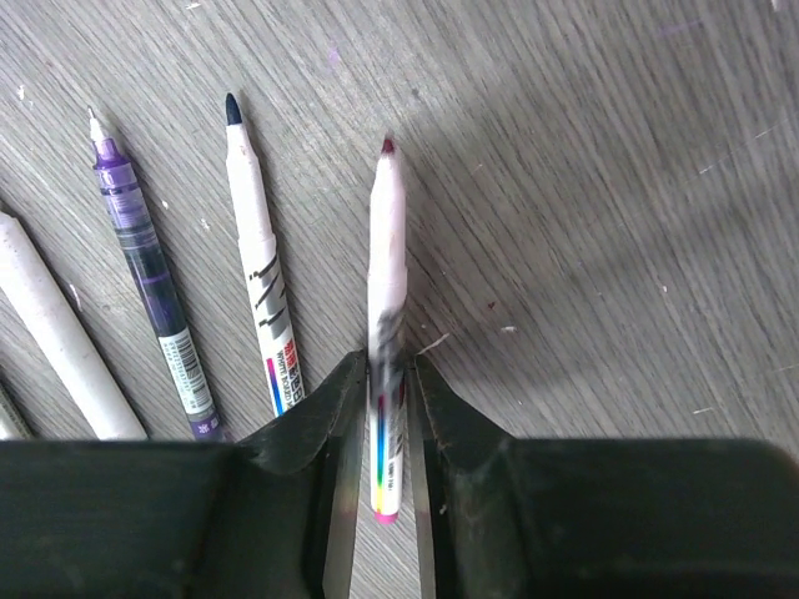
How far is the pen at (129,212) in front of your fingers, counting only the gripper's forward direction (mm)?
21
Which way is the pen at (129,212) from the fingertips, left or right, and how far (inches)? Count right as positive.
-2.7
